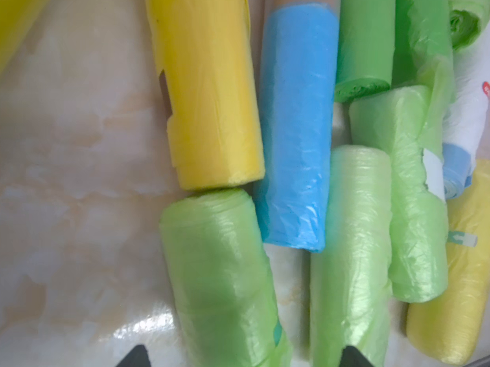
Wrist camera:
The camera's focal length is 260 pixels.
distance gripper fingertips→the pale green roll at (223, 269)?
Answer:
Approximately 3.6 centimeters.
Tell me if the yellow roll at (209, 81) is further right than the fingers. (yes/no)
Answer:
No.
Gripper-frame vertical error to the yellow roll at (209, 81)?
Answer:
Up: 8.3 centimeters.
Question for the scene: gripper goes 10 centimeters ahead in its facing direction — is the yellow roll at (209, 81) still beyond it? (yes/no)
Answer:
No.
